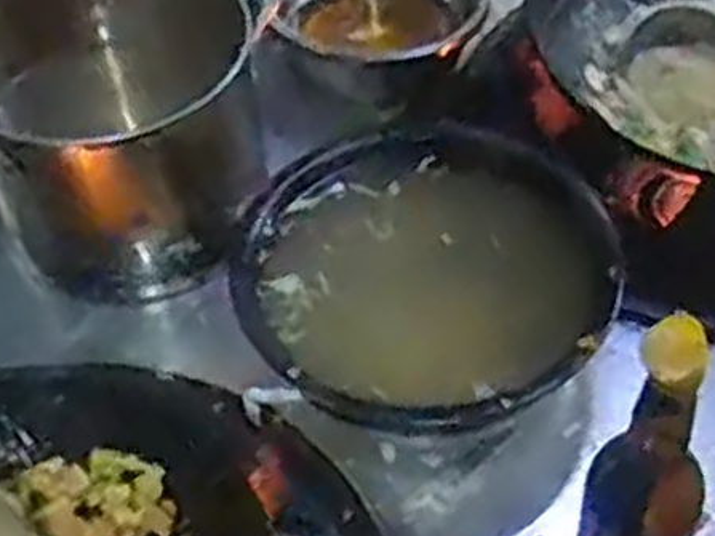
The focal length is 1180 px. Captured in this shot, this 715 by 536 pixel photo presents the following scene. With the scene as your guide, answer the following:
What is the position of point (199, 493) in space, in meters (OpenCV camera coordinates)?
(-0.095, 0.140, 0.757)

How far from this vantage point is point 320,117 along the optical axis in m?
1.104

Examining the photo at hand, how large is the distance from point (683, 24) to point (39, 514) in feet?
2.193

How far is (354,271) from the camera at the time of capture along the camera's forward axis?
885 millimetres

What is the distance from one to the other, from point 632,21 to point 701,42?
0.065 metres

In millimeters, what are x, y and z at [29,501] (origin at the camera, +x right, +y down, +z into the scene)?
(-203, 148, 788)

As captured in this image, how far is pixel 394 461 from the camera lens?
2.785 feet

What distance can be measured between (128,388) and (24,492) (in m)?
0.094

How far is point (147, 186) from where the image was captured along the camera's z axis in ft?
2.966

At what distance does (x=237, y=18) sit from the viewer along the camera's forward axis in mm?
940

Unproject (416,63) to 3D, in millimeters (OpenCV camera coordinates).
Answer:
(56, -185, 1079)

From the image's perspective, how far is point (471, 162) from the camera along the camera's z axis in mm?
920

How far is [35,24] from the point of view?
1056 millimetres

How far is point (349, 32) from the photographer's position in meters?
1.125

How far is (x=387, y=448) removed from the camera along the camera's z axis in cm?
85.3
